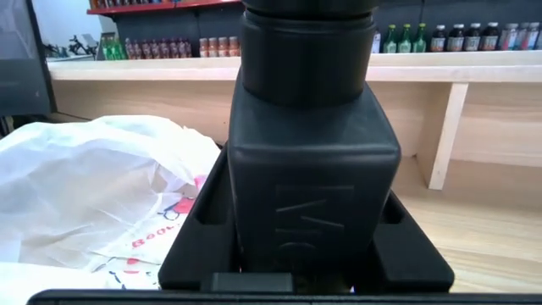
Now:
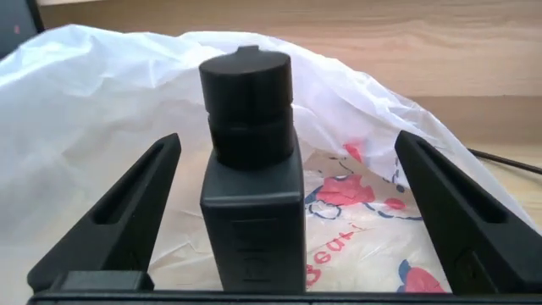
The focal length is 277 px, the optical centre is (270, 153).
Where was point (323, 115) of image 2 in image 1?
[184, 161]
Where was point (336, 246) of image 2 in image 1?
[161, 232]
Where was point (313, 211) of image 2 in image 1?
[165, 215]
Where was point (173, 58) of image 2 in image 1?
[87, 132]
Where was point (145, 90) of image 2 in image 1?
[72, 146]
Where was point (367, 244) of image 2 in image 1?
[176, 233]
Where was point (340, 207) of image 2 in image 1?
[180, 214]
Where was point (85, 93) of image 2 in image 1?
[39, 149]
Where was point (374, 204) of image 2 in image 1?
hidden
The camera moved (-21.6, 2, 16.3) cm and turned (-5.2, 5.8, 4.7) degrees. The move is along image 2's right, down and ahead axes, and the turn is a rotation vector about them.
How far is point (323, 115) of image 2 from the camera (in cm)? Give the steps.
Same point in image 1: (184, 161)
Lens distortion: small
Corrected for the turn = (184, 161) rotated by (5.2, -5.8, -4.7) degrees = (152, 144)
Disparity in x = 152 − 323 = -171 px
Pixels from centre = 152 − 270 = -118 px
Depth = (focal length × move right − pixels from centre × move ahead) / disparity = (277 × (-21.6) − (-118) × 16.3) / (-171) = (-5983.2 − (-1923.4)) / (-171) = -4059.8 / (-171) = 23.7 cm
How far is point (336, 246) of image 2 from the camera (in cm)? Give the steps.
Same point in image 1: (161, 232)
Lens distortion: small
Corrected for the turn = (161, 232) rotated by (5.2, -5.8, -4.7) degrees = (136, 218)
Disparity in x = 136 − 336 = -200 px
Pixels from centre = 136 − 270 = -134 px
Depth = (focal length × move right − pixels from centre × move ahead) / disparity = (277 × (-21.6) − (-134) × 16.3) / (-200) = (-5983.2 − (-2184.2)) / (-200) = -3799 / (-200) = 19.0 cm
